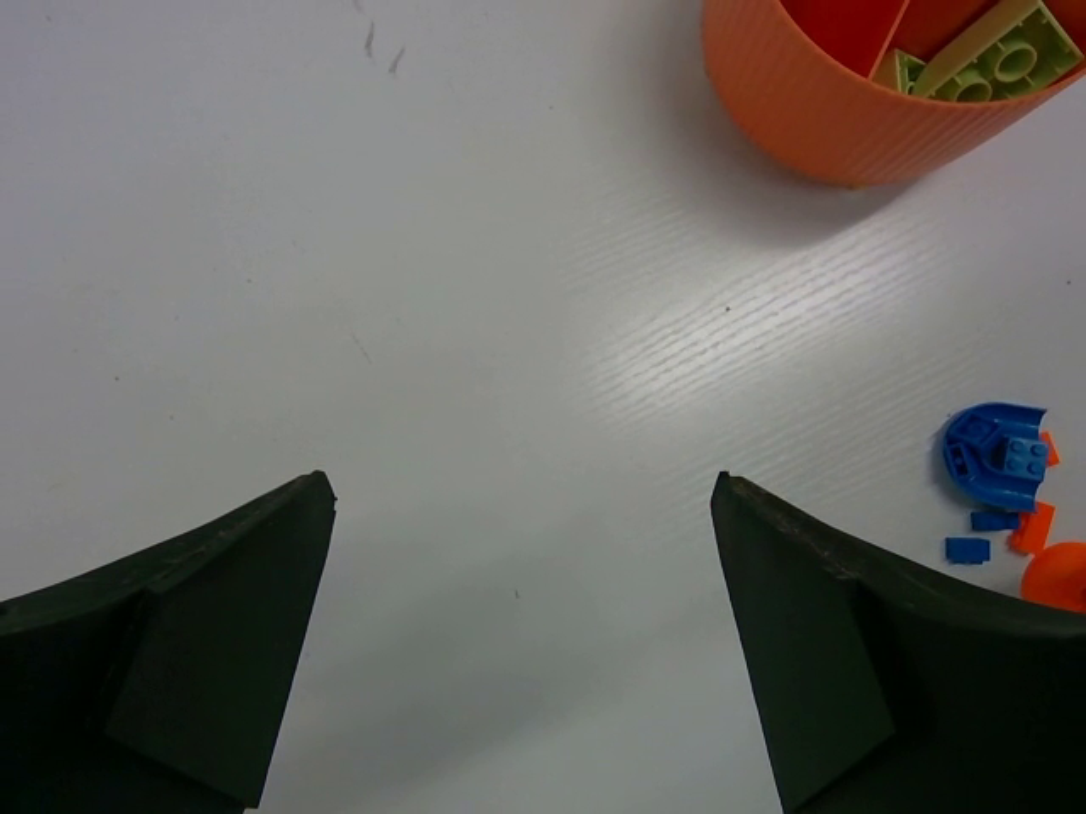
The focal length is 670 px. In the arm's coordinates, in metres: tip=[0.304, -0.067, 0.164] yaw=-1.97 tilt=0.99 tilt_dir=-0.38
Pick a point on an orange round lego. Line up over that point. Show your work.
Orange round lego: at (1054, 580)
Spot straight below the gripper: (542, 490)
Offset right in the image: about 0.232 m
Offset up in the image: about -0.043 m
Image right, in the arm's axes = (cos(yaw), sin(yaw)) = (cos(-1.97), sin(-1.97)) = (-0.389, -0.921)
Image up, in the arm's axes = (-sin(yaw), cos(yaw)) = (0.921, -0.389)
Move = offset right * image right + offset up * image up = 0.232 * (-0.389, -0.921) + (-0.043) * (0.921, -0.389) = (-0.130, -0.197) m
New position = tip + move = (0.304, -0.067) + (-0.130, -0.197) = (0.174, -0.264) m
Length of the move = sqrt((-0.130)^2 + (-0.197)^2) = 0.236 m
Lined up already (within 0.02 m)? 0.236 >= 0.02, so no
